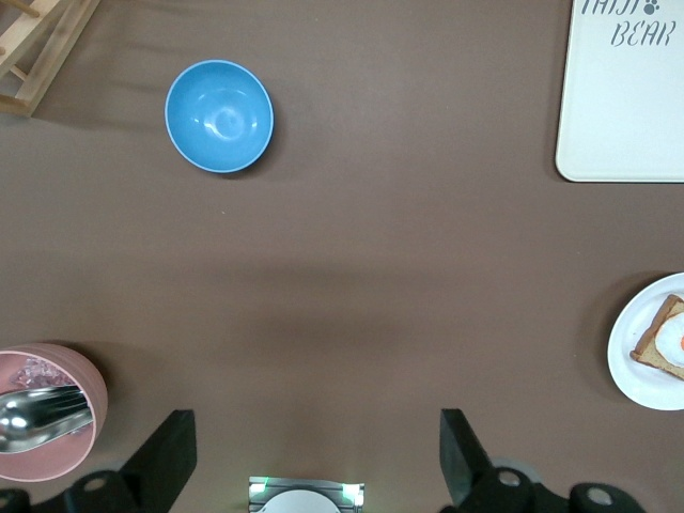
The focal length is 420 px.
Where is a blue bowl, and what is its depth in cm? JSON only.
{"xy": [219, 109], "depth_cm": 54.5}
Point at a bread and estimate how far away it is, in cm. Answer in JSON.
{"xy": [644, 353], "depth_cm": 60.9}
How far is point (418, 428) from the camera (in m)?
0.669
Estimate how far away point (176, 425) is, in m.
0.135
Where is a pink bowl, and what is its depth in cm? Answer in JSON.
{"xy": [56, 459], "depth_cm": 59.3}
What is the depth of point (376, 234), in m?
0.600
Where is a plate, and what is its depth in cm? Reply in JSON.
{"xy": [647, 385], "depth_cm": 64.0}
